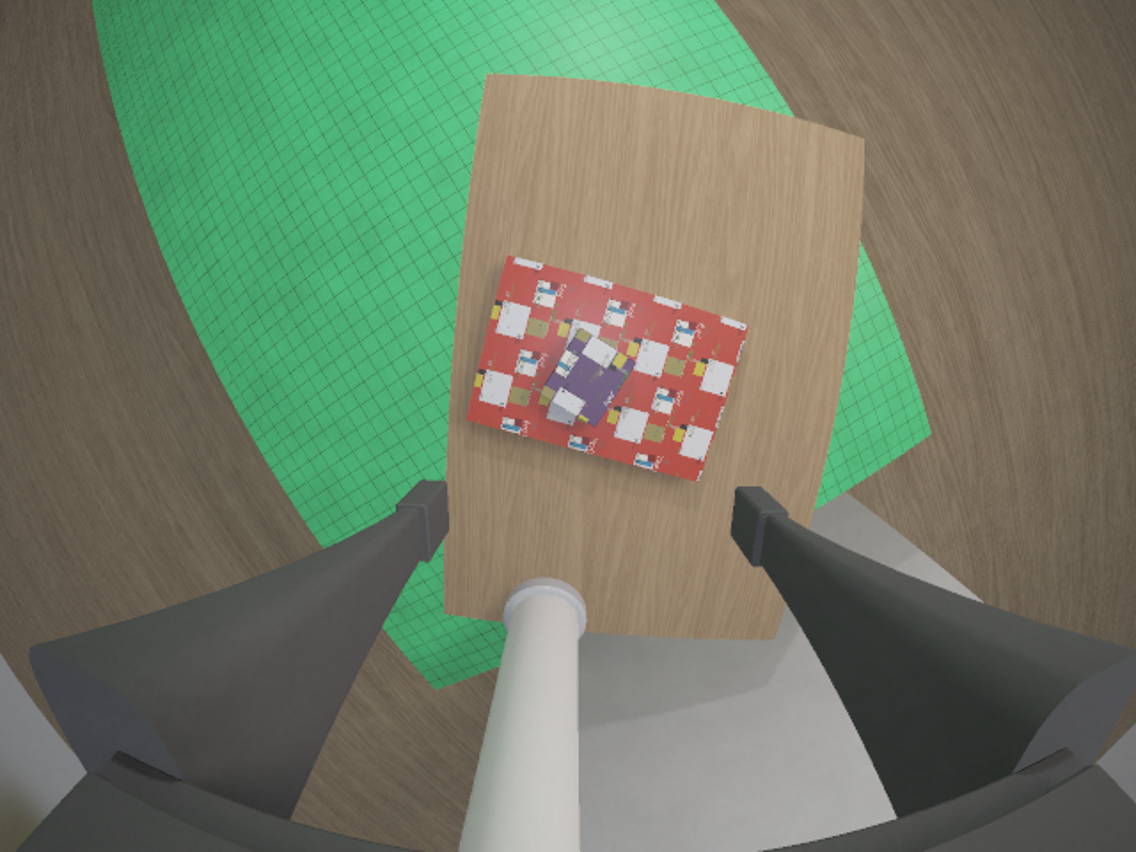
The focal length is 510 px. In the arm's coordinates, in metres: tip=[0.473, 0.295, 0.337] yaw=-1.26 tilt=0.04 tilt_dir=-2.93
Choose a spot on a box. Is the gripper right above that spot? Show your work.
Box: at (588, 377)
Going straight down, the gripper lands at: (584, 374)
Error right in the picture ≈ 0.004 m
Error up in the picture ≈ -0.002 m
Picture right, in the arm's axes = (cos(yaw), sin(yaw)) = (cos(-1.26), sin(-1.26)) = (0.306, -0.952)
Picture up, in the arm's axes = (-sin(yaw), cos(yaw)) = (0.952, 0.306)
Move = error right × picture right + error up × picture up = 0.004 × (0.306, -0.952) + (-0.002) × (0.952, 0.306) = (-0.001, -0.004) m
New position = tip + move = (0.473, 0.295) + (-0.001, -0.004) = (0.472, 0.291) m
Distance to move = √((-0.001)² + (-0.004)²) = 0.004 m
Lined up (within 0.02 m)? 0.004 < 0.02, so yes
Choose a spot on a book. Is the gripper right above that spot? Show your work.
Book: at (638, 325)
Going straight down, the gripper lands at: (584, 374)
Error right in the picture ≈ 0.048 m
Error up in the picture ≈ 0.041 m
Picture right, in the arm's axes = (cos(yaw), sin(yaw)) = (cos(-1.26), sin(-1.26)) = (0.306, -0.952)
Picture up, in the arm's axes = (-sin(yaw), cos(yaw)) = (0.952, 0.306)
Move = error right × picture right + error up × picture up = 0.048 × (0.306, -0.952) + 0.041 × (0.952, 0.306) = (0.054, -0.033) m
New position = tip + move = (0.473, 0.295) + (0.054, -0.033) = (0.527, 0.262) m
Distance to move = √(0.054² + (-0.033)²) = 0.063 m
Lined up (within 0.02 m)? 0.063 ≥ 0.02, so no
